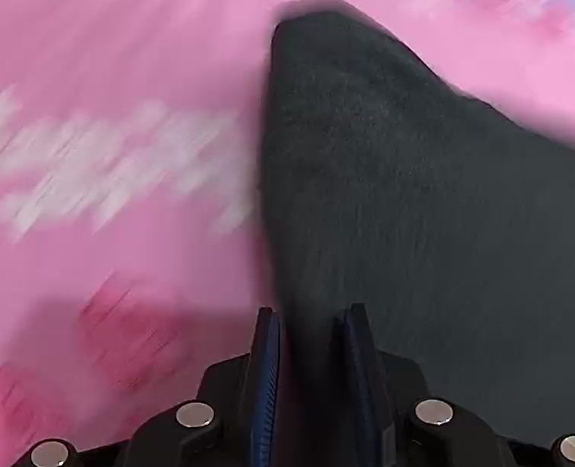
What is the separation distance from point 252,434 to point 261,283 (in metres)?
0.09

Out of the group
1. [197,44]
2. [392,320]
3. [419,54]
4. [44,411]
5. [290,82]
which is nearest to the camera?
[44,411]

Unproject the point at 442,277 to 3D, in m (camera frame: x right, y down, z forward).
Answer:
(0.055, 0.016, 0.161)

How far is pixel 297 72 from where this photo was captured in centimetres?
21.1

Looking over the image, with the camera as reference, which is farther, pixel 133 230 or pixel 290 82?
pixel 290 82

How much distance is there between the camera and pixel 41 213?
0.16m

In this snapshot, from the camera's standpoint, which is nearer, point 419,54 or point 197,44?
point 197,44

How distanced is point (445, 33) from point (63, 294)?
28.9 cm

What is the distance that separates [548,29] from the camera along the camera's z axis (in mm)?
353

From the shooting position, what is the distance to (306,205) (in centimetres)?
17.0

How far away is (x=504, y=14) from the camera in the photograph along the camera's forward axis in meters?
0.35

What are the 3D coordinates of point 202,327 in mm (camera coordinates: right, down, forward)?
(-28, 31, 151)

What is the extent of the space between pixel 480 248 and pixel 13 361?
6.69 inches

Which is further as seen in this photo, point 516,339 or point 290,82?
point 290,82

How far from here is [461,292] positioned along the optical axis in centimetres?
16.0

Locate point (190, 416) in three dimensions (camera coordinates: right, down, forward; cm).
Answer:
(-1.7, 3.2, 7.8)

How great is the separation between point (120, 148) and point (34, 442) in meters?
0.12

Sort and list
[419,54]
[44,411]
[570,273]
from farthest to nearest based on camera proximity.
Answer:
[419,54]
[570,273]
[44,411]

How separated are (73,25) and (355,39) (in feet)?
0.52

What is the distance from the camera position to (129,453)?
6.8cm

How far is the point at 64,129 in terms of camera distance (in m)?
0.19

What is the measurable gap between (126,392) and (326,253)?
79 millimetres

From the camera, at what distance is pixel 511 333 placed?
0.15 metres
